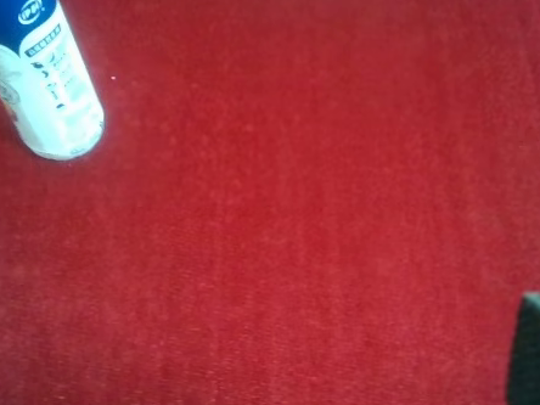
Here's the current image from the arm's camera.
**Question:** Looking at this photo, what's the depth of the spot at (266,391), in millimetres? Return JSON.
**Answer:** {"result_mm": 373}

**Question:** What's the depth of the spot at (403,67) in this frame, in millimetres? Return JSON.
**Answer:** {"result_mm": 483}

**Question:** how far apart the spot at (22,49) and the spot at (431,252)
(in millimetres) Return JSON.
**Answer:** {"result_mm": 239}

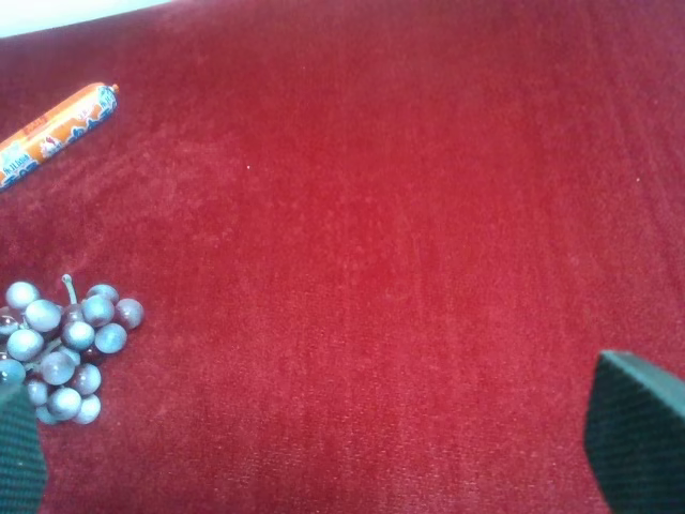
**Question:** Looking at this photo, what's the depth of the spot at (409,49), in millimetres? Return JSON.
**Answer:** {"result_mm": 532}

**Question:** What's the depth of the spot at (301,372) in this frame, in millimetres? Return JSON.
**Answer:** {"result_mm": 400}

**Question:** how far apart the spot at (409,49) and the spot at (574,221)
(in millimetres) Return JSON.
**Answer:** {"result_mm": 205}

